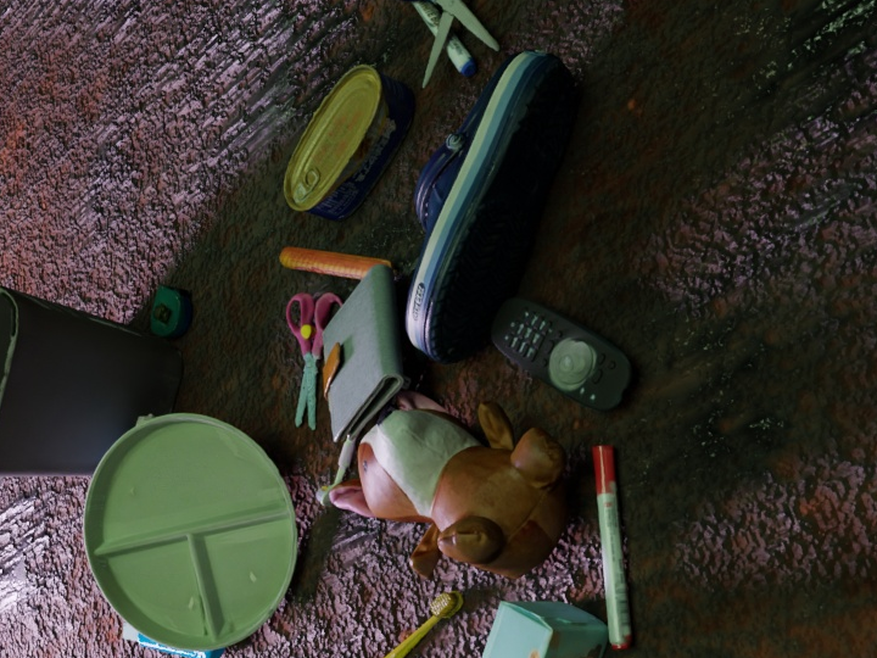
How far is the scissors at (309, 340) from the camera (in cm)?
105.4
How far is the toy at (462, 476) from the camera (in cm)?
86.0
